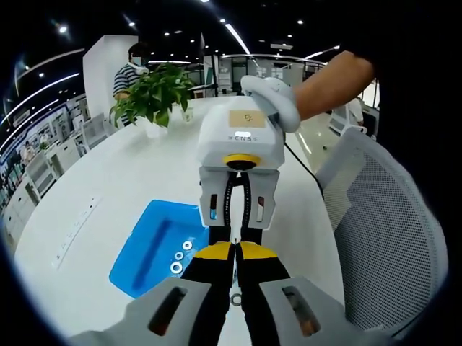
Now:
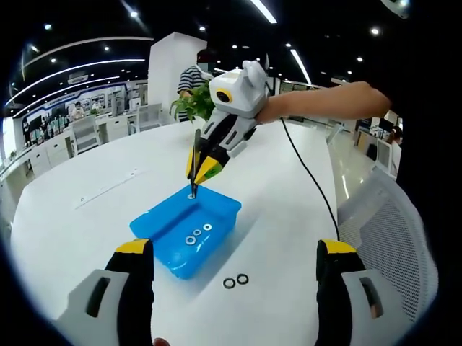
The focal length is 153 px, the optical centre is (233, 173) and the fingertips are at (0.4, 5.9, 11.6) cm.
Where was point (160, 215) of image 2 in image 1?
[135, 251]
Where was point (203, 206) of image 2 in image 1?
[173, 222]
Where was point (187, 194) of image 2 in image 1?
[150, 216]
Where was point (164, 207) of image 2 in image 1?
[136, 238]
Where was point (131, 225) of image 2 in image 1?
[111, 274]
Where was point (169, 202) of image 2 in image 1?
[138, 230]
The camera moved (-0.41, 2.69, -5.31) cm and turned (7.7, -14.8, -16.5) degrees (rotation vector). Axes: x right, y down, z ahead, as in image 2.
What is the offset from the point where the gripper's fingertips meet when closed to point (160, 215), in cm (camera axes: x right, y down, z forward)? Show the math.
Match in image 1: (135, 251)
Lens distortion: too large to triangulate
Depth: about 25.1 cm
Right of the camera: about -13.6 cm
Down from the camera: about 7.9 cm
From the fingertips = (right, down, depth) - fingertips = (-13.6, 7.9, 25.1) - (0.4, 5.9, 11.6) = (-14.0, 2.0, 13.5) cm
Would the fingertips close on that exact spot? no
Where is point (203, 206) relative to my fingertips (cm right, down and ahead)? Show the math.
Match in image 1: (173, 222)
Lens distortion: small
Without the rotation = (173, 222) rotated by (-7.7, 14.8, 16.5) degrees = (200, 228)
Disparity in y = 228 - 206 = 22 px
Pixels from centre = 228 - 173 = 55 px
Depth = (focal length * move down - pixels from centre * move ahead) / disparity = (153 * 2.69 - 55 * (-5.31)) / 22 = (411.57 - (-292.05)) / 22 = 703.62 / 22 = 32.0 cm
Right of the camera: about -6.5 cm
Down from the camera: about 7.2 cm
From the fingertips = (right, down, depth) - fingertips = (-6.5, 7.2, 32.0) - (0.4, 5.9, 11.6) = (-6.9, 1.3, 20.4) cm
Would the fingertips close on that exact spot? no
